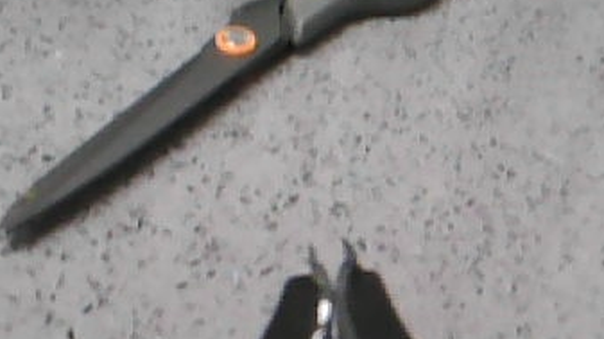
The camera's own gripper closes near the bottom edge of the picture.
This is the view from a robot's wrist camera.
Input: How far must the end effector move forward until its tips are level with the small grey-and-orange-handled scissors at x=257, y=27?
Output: The small grey-and-orange-handled scissors at x=257, y=27 are 12.2 cm ahead.
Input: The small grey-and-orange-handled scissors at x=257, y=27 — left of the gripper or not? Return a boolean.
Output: true
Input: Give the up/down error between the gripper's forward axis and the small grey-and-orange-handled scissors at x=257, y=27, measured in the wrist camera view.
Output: It's 0.8 cm up.
